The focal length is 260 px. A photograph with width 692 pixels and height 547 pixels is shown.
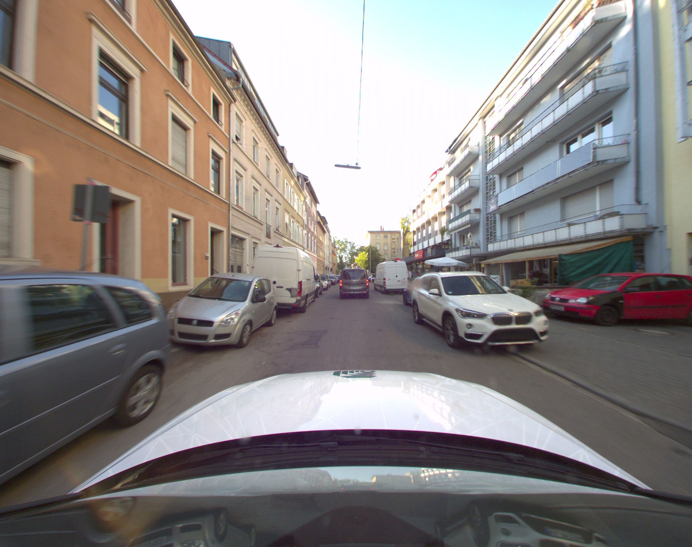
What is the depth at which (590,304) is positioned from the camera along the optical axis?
7123 millimetres

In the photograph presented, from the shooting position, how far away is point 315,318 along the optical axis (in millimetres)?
9428

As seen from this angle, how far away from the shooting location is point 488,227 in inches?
809

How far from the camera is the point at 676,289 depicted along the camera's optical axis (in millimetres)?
7120

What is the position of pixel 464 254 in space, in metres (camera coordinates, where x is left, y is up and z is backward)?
(-9.75, 1.49, -22.28)

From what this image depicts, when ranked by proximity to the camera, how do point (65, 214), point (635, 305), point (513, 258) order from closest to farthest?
point (65, 214) < point (635, 305) < point (513, 258)

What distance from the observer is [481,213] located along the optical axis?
20.9 meters

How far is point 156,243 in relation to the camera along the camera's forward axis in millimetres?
8162

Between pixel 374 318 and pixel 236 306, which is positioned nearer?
pixel 236 306

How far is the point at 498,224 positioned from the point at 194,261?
18.9m

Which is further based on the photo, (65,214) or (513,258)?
(513,258)

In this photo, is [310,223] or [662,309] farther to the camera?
[310,223]

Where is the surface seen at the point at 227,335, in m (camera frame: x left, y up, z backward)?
(2.54, -1.29, -5.36)

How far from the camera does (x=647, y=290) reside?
7.10 meters

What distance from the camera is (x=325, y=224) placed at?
57845mm

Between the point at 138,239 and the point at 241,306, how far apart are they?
441cm

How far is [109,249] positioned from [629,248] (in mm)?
16890

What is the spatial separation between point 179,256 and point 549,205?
58.7 ft

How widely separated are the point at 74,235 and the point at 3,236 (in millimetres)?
1069

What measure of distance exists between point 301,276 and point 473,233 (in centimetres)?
1843

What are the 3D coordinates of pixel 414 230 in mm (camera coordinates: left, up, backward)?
(-16214, 10535, -65871)

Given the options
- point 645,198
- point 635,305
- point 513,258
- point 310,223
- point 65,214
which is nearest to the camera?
point 65,214

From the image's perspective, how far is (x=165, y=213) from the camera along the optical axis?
856 centimetres
